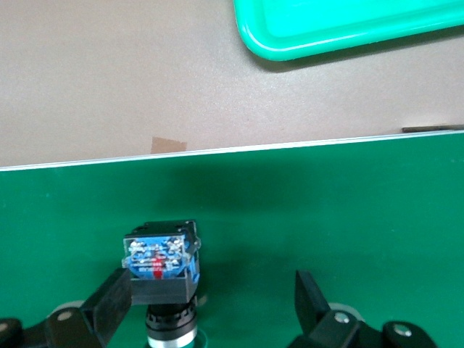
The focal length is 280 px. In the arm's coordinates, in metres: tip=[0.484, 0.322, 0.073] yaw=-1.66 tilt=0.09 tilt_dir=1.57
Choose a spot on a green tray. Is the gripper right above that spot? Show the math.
Green tray: at (279, 29)
Spot straight below the gripper: (217, 269)
Gap right in the picture ≈ 0.042 m
Gap up in the picture ≈ 0.162 m
Picture right, in the arm's axes = (cos(yaw), sin(yaw)) = (cos(-1.66), sin(-1.66)) = (-0.089, -0.996)
Picture up, in the arm's axes = (-sin(yaw), cos(yaw)) = (0.996, -0.089)
Move = gap right × picture right + gap up × picture up = 0.042 × (-0.089, -0.996) + 0.162 × (0.996, -0.089) = (0.158, -0.056) m
New position = tip + move = (0.484, 0.322) + (0.158, -0.056) = (0.642, 0.266) m
Distance to move = √(0.158² + (-0.056)²) = 0.168 m
Lined up (within 0.02 m)? 0.168 ≥ 0.02, so no
